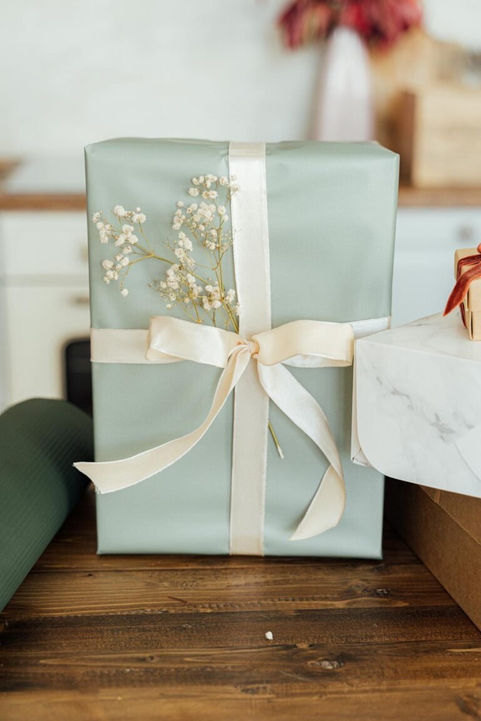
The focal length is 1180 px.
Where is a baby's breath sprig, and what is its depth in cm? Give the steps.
Location: (183, 264)
Opposite edges: (138, 208), (282, 456)
Size in pixels = √((282 − 138)² + (456 − 208)²) = 287 px
True size ≈ 21.6 cm
Depth = focal length × true size / size in pixels = 1180 × 21.6 / 287 = 88.8 cm
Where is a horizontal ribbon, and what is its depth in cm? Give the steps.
Location: (235, 364)
Opposite edges: (92, 357), (350, 364)
Size in pixels = √((350 − 92)² + (364 − 357)²) = 258 px
True size ≈ 19.5 cm
Depth = focal length × true size / size in pixels = 1180 × 19.5 / 258 = 89.2 cm
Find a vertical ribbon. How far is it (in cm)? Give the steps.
Location: (248, 327)
Opposite edges: (252, 143), (252, 555)
Size in pixels = 555 − 143 = 412 px
True size ≈ 31.4 cm
Depth = focal length × true size / size in pixels = 1180 × 31.4 / 412 = 89.9 cm
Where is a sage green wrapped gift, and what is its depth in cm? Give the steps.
Location: (182, 357)
Opposite edges: (225, 551), (246, 144)
Size in pixels = √((246 − 225)² + (551 − 144)²) = 408 px
True size ≈ 31.0 cm
Depth = focal length × true size / size in pixels = 1180 × 31.0 / 408 = 89.7 cm
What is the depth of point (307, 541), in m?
0.931
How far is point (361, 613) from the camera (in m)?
0.856
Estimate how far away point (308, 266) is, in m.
0.892
